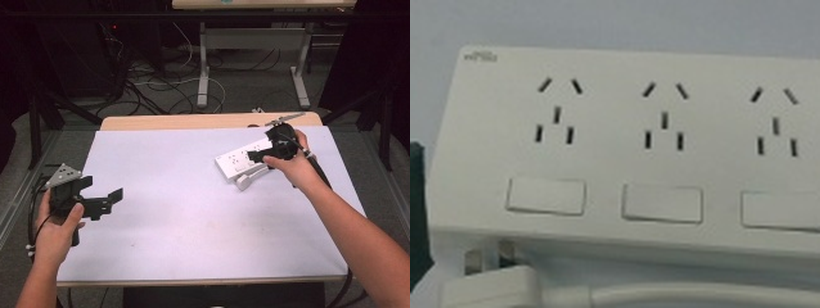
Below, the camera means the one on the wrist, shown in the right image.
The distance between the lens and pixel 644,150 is 213 mm.
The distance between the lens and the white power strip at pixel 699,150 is 212 mm.
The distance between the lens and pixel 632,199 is 203 mm.
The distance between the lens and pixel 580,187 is 206 mm.
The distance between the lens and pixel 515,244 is 205 mm.
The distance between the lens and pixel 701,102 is 222 mm.
